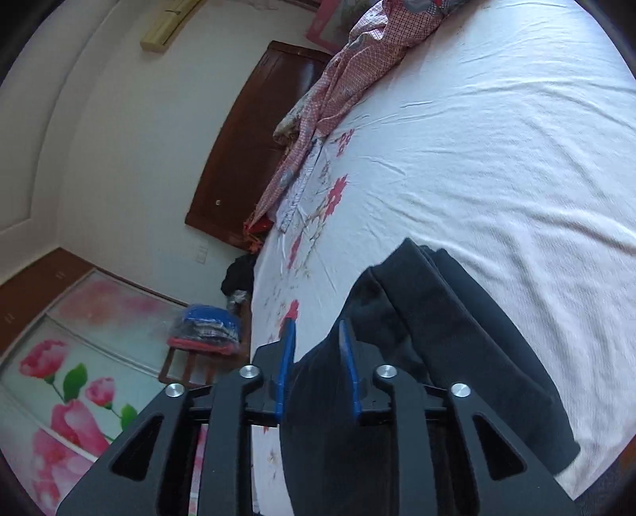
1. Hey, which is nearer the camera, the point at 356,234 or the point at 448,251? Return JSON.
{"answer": "point at 448,251"}
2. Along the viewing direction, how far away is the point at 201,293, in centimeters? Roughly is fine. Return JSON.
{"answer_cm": 198}
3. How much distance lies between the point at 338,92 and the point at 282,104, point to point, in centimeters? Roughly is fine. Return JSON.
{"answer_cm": 111}
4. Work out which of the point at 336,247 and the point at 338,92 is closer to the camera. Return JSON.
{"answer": "point at 336,247"}
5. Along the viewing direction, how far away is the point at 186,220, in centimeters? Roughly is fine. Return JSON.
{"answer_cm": 175}
